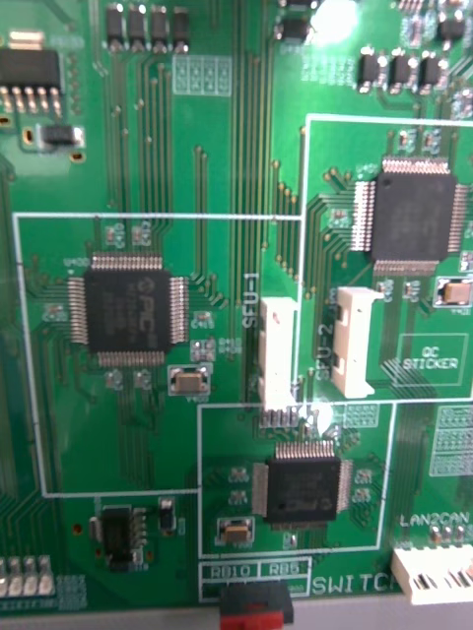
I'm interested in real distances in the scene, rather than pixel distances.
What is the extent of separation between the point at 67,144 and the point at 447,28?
0.142ft

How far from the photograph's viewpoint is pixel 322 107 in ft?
0.141

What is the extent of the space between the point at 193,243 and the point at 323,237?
0.015 m

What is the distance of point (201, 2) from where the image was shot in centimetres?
4.0

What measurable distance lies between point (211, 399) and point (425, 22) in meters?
0.050

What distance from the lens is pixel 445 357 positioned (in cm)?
5.1

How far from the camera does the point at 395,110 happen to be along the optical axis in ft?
0.143

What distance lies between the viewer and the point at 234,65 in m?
0.042

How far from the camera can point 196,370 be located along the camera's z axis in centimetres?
4.8

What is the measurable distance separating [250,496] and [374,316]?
0.097 ft

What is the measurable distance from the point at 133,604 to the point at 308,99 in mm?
71

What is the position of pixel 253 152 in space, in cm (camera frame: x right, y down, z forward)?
(0.3, -1.8, 4.3)

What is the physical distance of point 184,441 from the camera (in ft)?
0.166

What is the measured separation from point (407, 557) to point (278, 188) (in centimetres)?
5.5

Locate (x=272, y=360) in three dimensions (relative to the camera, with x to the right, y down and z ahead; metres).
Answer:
(0.005, 0.005, 0.045)

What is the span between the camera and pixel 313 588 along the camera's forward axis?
0.189 ft

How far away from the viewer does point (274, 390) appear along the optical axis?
0.149ft

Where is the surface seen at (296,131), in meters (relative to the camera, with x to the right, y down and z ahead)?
(0.007, -0.021, 0.043)
